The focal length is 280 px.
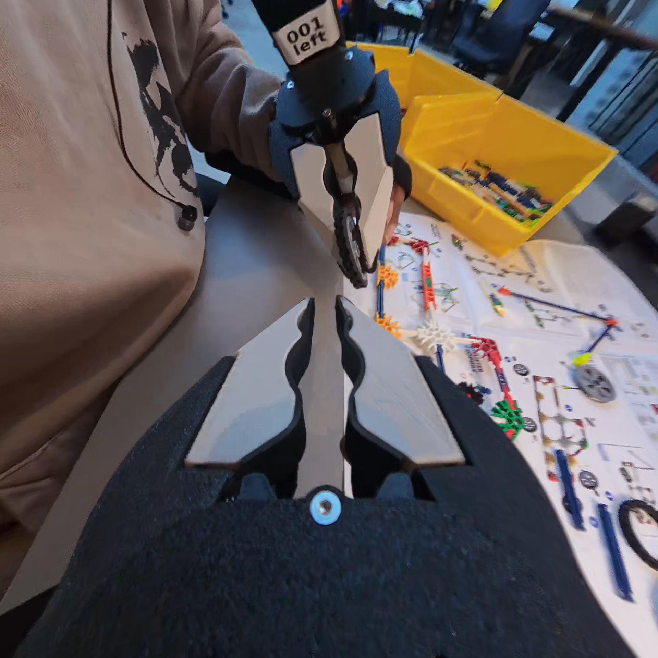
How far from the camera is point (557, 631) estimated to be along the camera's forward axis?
0.126 ft

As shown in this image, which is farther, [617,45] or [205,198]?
[617,45]

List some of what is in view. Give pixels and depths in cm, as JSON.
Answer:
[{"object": "yellow bin", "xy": [516, 142], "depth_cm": 50.6}, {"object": "beige sweatshirt", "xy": [89, 213], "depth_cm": 15.6}, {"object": "green connector", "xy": [507, 414], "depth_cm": 22.3}]

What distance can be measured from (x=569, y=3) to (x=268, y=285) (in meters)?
4.536

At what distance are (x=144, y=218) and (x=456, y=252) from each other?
343mm

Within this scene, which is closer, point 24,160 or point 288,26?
point 24,160

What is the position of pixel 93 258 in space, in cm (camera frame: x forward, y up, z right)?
(15.7, 4.0, -13.4)

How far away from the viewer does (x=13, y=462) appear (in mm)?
144

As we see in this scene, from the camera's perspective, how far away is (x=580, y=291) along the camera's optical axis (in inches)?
14.51

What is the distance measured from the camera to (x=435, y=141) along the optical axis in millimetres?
422

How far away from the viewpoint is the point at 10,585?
0.413 ft

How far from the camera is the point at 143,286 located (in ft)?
0.597

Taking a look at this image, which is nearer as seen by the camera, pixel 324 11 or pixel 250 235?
pixel 324 11

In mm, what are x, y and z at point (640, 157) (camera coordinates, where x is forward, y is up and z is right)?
(3632, 2261, 4101)

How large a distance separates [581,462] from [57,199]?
39.9 centimetres

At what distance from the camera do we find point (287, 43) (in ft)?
0.595

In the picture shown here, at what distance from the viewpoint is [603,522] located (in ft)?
0.662

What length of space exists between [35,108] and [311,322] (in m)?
0.159
